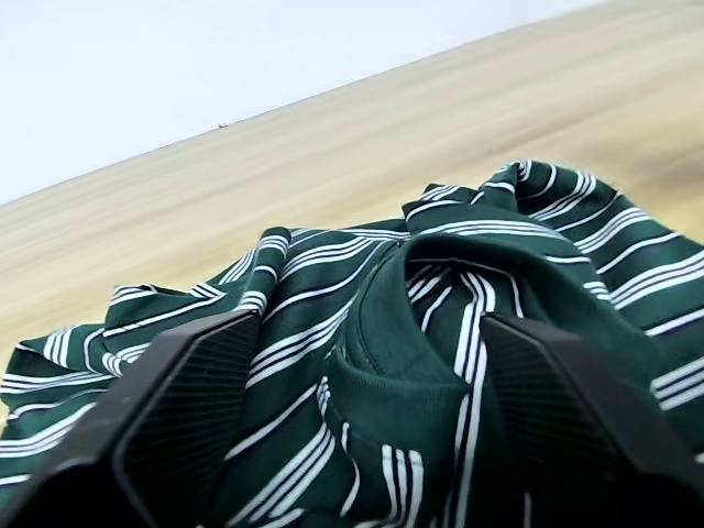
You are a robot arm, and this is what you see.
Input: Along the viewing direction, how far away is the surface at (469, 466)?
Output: 92 millimeters
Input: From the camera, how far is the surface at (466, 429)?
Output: 96 millimeters
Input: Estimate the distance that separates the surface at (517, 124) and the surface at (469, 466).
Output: 287 millimeters
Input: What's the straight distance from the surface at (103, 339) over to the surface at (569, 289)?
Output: 189 millimeters
